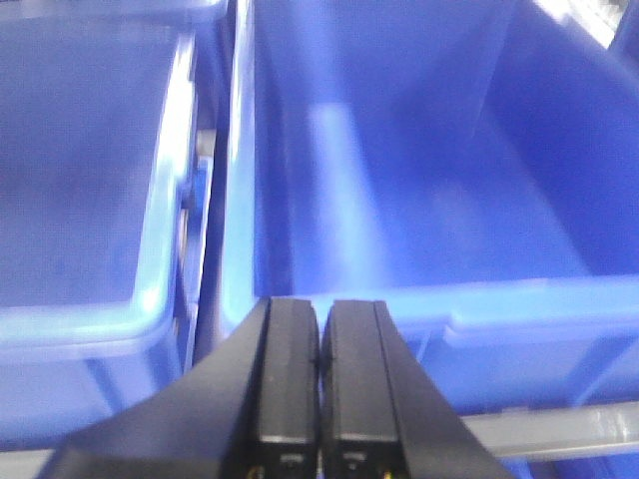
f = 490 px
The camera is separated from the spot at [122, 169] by 58.6 cm.
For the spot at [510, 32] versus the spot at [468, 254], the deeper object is the spot at [510, 32].
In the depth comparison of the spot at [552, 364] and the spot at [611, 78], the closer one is the spot at [552, 364].
